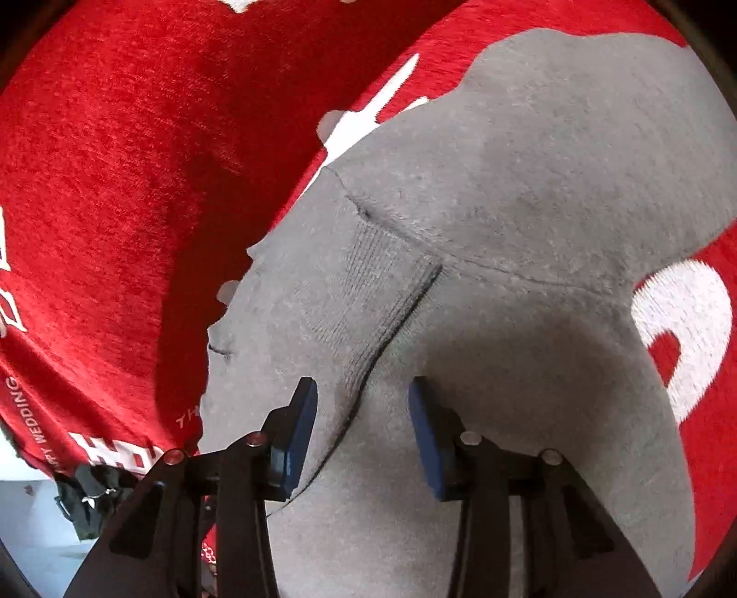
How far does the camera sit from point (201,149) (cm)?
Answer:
Approximately 14.3 cm
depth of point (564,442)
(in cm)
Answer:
Approximately 8.1 cm
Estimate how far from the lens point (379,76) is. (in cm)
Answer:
Approximately 16.0 cm
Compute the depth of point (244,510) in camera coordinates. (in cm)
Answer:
Approximately 5.0 cm
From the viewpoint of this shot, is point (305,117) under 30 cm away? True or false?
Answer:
True
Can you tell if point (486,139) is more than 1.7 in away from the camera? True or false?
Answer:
True
